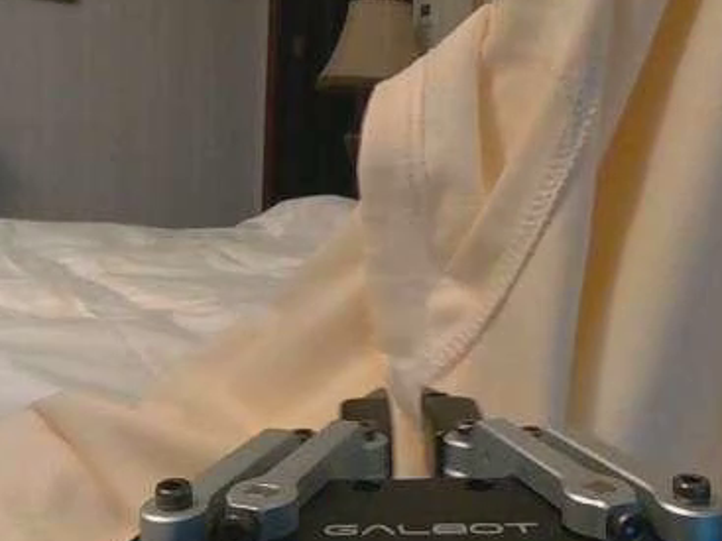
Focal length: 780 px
- Estimate depth: the spot at (130,187). Reply in plain English.
- 3.73 metres, roughly.
- what is distance of the spot at (162,126) to the camera
Reply in plain English.
- It's about 3.78 metres away.
- Farther one, the spot at (79,303) or the spot at (298,115)? Reply in plain English.
- I'd go with the spot at (298,115).
- Can you tell how far the spot at (87,138) is from the camera? Reply in plain English.
- 3.58 metres or so.
